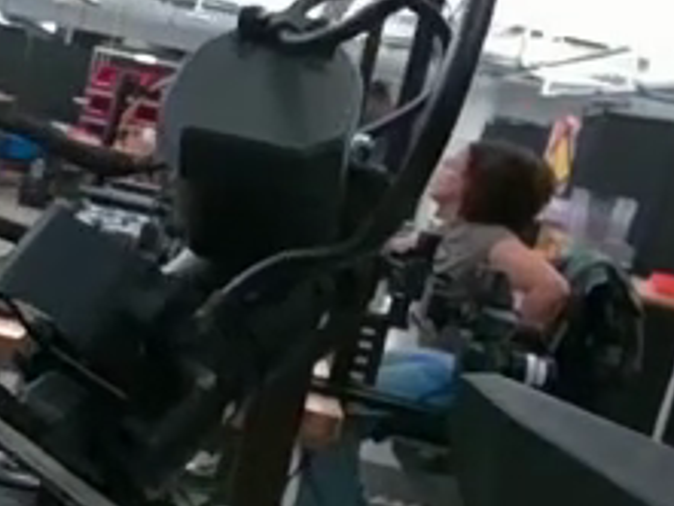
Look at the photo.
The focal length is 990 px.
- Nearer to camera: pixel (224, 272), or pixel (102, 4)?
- Pixel (224, 272)
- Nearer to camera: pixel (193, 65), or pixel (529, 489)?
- Pixel (529, 489)
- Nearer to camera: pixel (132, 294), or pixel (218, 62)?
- Pixel (132, 294)
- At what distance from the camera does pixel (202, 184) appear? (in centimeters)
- 31.2 centimeters
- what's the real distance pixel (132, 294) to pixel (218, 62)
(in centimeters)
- 9.0 centimeters
